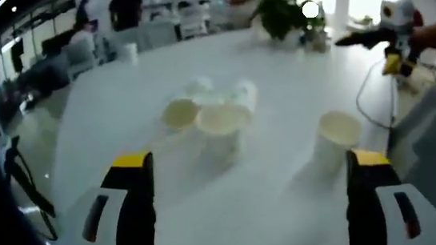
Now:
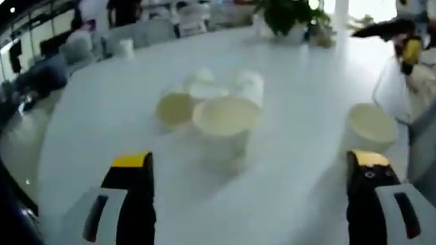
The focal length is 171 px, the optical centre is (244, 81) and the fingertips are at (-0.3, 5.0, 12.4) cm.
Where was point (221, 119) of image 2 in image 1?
[219, 123]
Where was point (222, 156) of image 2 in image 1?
[219, 151]
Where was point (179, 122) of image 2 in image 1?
[184, 124]
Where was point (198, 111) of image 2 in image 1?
[199, 116]
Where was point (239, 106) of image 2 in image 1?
[233, 113]
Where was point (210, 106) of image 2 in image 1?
[208, 113]
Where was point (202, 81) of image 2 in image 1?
[203, 88]
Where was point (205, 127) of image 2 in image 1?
[205, 129]
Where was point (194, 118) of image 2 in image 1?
[197, 121]
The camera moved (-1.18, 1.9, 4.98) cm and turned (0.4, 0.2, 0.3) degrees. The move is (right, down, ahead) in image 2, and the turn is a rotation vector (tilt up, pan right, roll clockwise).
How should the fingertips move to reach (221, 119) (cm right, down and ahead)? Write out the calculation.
In image 1: (219, 123)
Lens distortion: small
Without the rotation = (219, 123) rotated by (-0.4, -0.2, -0.3) degrees = (219, 124)
Parallax in y = 124 - 119 = 5 px, too small to triangulate
Depth by eye: about 19.8 cm
Right of the camera = (x - centre x) * depth / focal length = (221 - 244) * 19.8 / 171 = -2.7 cm
Down from the camera = (y - centre y) * depth / focal length = (119 - 81) * 19.8 / 171 = 4.4 cm
Offset = (right, down, depth) - fingertips = (-2.7, 4.4, 19.8) - (-0.3, 5.0, 12.4) = (-2.4, -0.6, 7.4) cm
Between the fingers? no
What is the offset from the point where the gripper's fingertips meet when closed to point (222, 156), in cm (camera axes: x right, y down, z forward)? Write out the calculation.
In image 1: (219, 151)
Lens distortion: small
Without the rotation = (219, 151) rotated by (-0.4, -0.2, -0.3) degrees = (219, 153)
Parallax in x = 219 - 222 = -3 px, too small to triangulate
Depth by eye: about 19.2 cm
Right of the camera: about -2.7 cm
Down from the camera: about 9.1 cm
Offset = (right, down, depth) - fingertips = (-2.7, 9.1, 19.2) - (-0.3, 5.0, 12.4) = (-2.4, 4.1, 6.8) cm
Between the fingers? no
